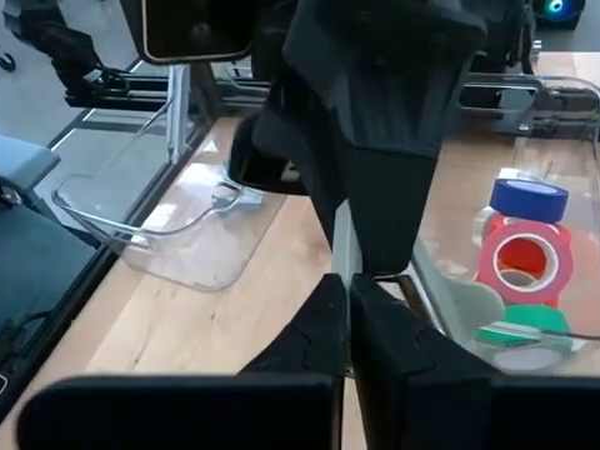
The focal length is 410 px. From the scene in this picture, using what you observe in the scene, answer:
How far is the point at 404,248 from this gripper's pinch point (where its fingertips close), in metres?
0.025

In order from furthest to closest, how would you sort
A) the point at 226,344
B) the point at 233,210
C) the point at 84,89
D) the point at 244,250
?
the point at 84,89 > the point at 233,210 > the point at 244,250 > the point at 226,344

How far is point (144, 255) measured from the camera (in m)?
0.443

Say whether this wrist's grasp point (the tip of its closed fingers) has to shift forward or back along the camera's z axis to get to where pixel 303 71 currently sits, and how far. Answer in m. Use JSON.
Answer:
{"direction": "forward", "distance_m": 0.025}

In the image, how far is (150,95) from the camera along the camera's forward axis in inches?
24.98

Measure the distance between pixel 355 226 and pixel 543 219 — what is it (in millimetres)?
288

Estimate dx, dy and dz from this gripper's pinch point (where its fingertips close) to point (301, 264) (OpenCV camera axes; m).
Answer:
(-0.011, 0.021, 0.292)

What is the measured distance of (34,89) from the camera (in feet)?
8.969

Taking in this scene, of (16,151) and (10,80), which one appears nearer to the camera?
(16,151)

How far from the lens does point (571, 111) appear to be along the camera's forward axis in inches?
17.59

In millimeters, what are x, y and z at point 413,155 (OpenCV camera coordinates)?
(33, -21, 119)

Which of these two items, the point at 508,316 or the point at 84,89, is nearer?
the point at 508,316

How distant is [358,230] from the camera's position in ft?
0.406

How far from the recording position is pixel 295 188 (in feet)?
0.681

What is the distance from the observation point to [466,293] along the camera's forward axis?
13.2 cm

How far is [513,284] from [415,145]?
0.762 ft

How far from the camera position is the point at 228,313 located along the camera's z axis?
381mm

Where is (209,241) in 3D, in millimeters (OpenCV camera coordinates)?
(-98, 18, 441)

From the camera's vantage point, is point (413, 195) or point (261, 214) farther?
point (261, 214)

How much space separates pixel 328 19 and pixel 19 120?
9.796 ft

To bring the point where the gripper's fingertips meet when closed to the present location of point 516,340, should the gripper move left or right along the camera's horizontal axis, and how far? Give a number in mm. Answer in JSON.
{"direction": "right", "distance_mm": 115}

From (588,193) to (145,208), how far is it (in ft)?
1.592

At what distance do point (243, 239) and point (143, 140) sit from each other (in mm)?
258

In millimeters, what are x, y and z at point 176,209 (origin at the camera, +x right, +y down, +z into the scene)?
(-146, -19, 485)

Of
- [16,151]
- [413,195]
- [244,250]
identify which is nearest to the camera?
[413,195]

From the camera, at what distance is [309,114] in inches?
6.20

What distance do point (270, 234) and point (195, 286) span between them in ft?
0.306
